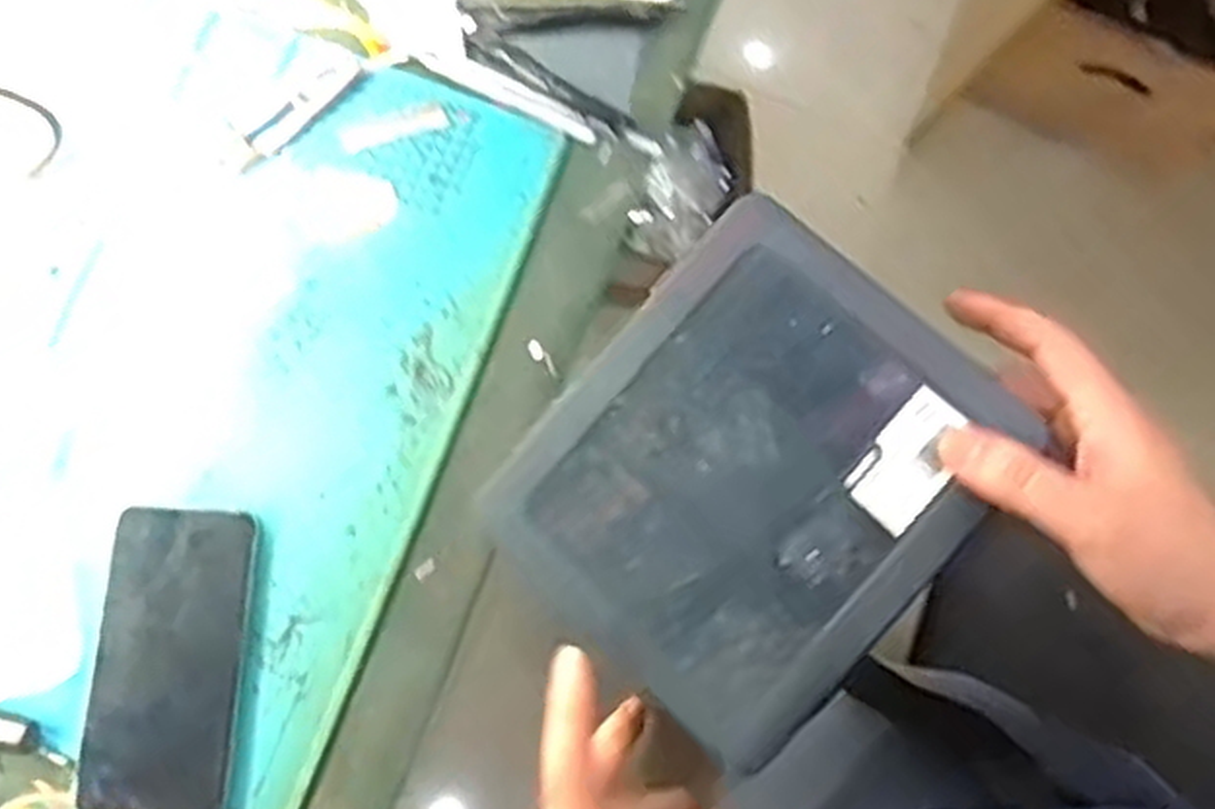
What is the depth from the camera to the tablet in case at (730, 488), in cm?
46.6
